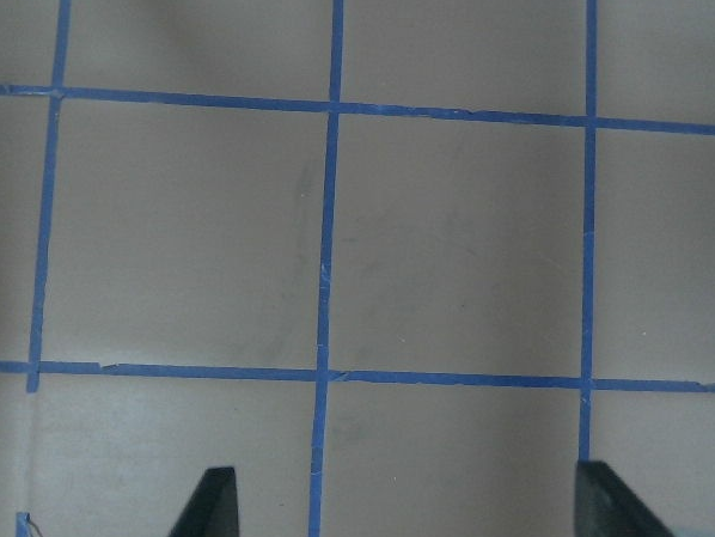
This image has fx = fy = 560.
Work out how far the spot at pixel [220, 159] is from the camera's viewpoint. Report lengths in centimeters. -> 49.4 cm
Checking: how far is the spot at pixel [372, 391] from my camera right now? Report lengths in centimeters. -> 48.9 cm
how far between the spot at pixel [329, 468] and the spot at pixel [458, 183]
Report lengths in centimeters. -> 27.7 cm
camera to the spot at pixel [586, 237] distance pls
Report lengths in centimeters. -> 50.8 cm
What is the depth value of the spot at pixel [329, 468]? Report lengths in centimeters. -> 48.3 cm
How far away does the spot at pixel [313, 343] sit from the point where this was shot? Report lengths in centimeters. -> 48.9 cm
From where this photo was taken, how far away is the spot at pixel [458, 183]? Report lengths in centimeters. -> 50.4 cm
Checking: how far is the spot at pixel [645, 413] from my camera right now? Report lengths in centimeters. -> 50.2 cm
